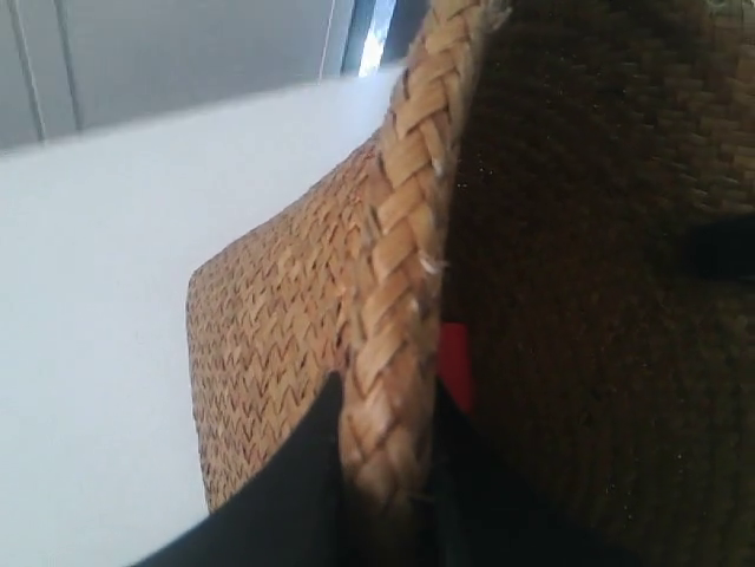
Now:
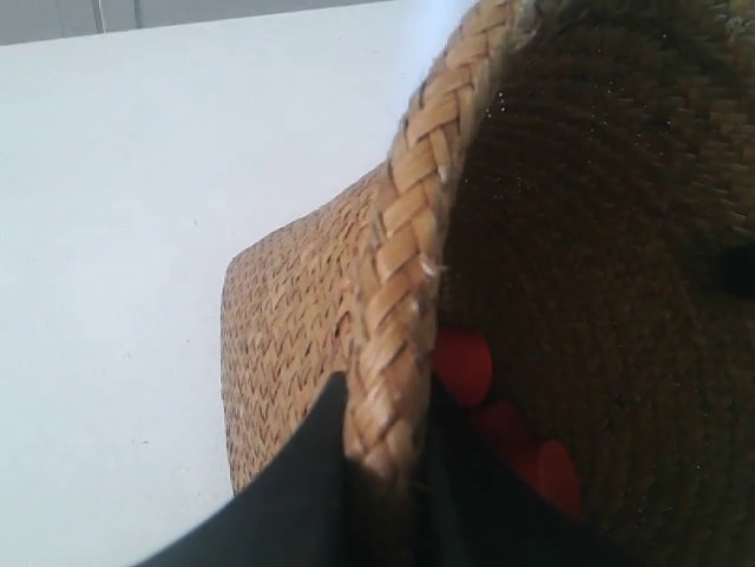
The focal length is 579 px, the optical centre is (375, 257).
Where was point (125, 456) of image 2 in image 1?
out of view
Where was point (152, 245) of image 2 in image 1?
[93, 371]
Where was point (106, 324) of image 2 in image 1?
[53, 457]
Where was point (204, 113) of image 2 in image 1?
[137, 234]
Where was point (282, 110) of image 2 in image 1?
[211, 221]
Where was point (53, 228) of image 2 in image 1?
out of view
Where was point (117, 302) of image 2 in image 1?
[62, 434]
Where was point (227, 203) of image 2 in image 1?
[163, 320]
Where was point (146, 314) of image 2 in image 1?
[91, 442]
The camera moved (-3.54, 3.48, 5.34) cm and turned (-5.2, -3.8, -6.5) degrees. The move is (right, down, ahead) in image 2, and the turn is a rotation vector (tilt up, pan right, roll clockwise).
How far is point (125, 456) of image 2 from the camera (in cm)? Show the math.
Same point in image 1: out of view, so can't triangulate
Estimated depth ≈ 36.4 cm
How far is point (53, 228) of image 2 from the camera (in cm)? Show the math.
Same point in image 1: out of view, so can't triangulate
Estimated depth ≈ 46.1 cm
